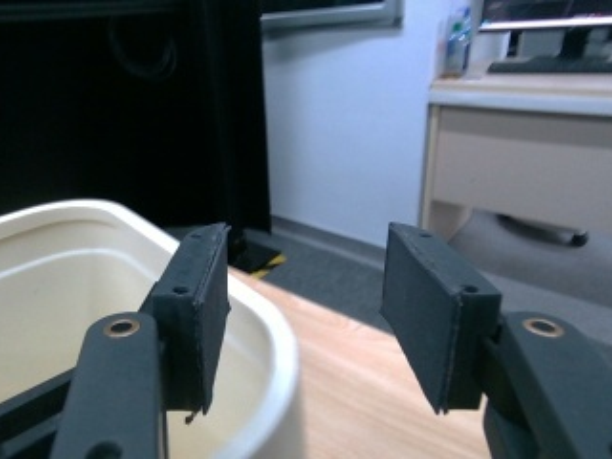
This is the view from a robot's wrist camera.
measured depth of the spot at pixel (54, 111) - 1.2 m.
depth of the spot at pixel (498, 203) - 1.4 m.
nearest pick (the spot at pixel (117, 184), the spot at pixel (469, 211)) - The spot at pixel (117, 184).
the spot at pixel (308, 333) distance from viewpoint - 0.5 m.
farther of the spot at pixel (12, 178) and the spot at pixel (106, 435) - The spot at pixel (12, 178).
